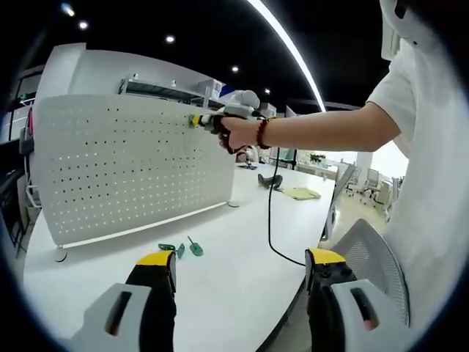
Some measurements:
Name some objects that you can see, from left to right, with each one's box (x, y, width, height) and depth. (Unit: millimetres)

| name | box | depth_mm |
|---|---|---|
| metal shelf | [119, 78, 85, 25] | 1570 |
| green plastic hook | [158, 243, 18, 8] | 323 |
| green plastic hook | [177, 243, 8, 16] | 325 |
| green plastic hook | [188, 236, 16, 21] | 350 |
| beaded bracelet | [256, 117, 19, 33] | 263 |
| yellow cloth | [281, 188, 40, 12] | 928 |
| green potted plant | [310, 153, 15, 11] | 3595 |

